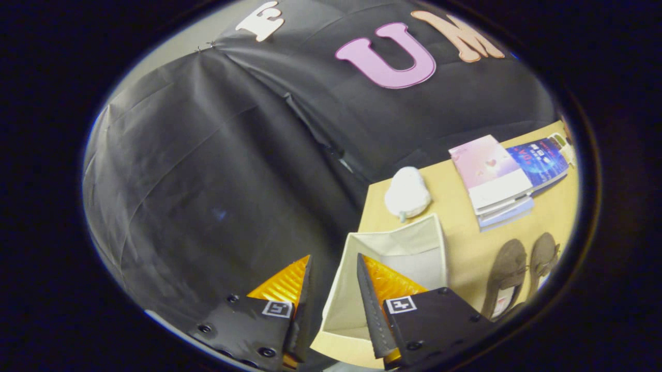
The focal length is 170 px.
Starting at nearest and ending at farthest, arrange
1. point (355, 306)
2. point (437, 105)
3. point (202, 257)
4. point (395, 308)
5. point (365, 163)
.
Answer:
1. point (395, 308)
2. point (355, 306)
3. point (202, 257)
4. point (437, 105)
5. point (365, 163)

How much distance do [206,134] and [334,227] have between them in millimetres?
632

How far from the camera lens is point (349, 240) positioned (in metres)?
0.34

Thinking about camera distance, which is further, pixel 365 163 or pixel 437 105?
pixel 365 163

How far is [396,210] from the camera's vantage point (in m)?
0.45

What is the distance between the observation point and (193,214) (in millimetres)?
333

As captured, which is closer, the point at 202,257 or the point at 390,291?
the point at 390,291

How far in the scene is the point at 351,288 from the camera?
0.29m

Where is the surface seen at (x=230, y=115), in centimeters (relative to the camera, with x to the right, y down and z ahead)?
(-36.2, -30.5, 44.3)

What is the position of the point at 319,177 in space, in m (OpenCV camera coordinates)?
(-0.068, -0.068, 0.681)

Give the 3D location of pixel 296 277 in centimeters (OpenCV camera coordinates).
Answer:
(-2.8, 6.7, 10.1)

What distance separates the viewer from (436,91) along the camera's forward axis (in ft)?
1.45

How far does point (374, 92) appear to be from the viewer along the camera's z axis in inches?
21.18

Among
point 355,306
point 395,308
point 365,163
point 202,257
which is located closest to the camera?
point 395,308

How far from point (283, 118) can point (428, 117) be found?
57.9 cm

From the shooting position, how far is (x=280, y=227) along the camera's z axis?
50.6 cm

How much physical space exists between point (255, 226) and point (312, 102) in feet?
1.94

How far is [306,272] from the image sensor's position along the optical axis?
0.362ft

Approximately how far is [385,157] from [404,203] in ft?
1.28

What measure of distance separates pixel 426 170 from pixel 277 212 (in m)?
0.54

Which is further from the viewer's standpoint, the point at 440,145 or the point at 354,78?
the point at 440,145

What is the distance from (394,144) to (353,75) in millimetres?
383

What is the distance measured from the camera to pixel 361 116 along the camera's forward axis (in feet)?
2.07
